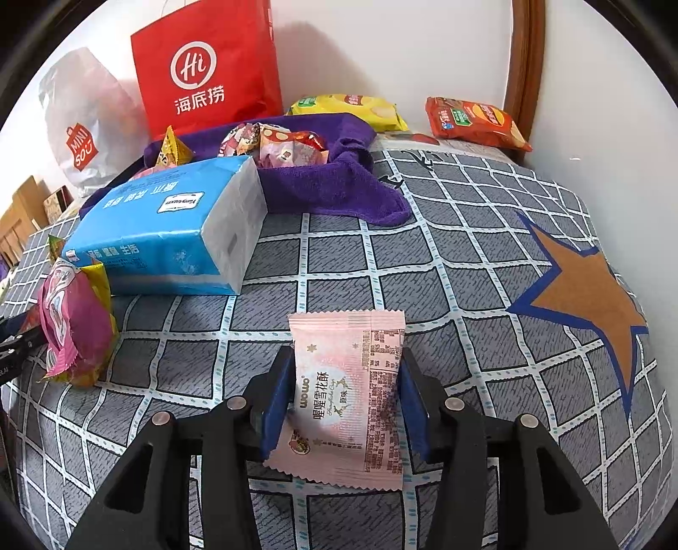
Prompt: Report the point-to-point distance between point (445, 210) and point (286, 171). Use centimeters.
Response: Best guess: 12.8 cm.

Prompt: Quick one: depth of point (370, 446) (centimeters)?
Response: Its depth is about 8.8 cm.

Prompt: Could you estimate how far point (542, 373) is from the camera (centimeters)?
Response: Around 10.4 cm.

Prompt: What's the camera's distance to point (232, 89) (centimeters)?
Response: Roughly 27.4 cm from the viewpoint.

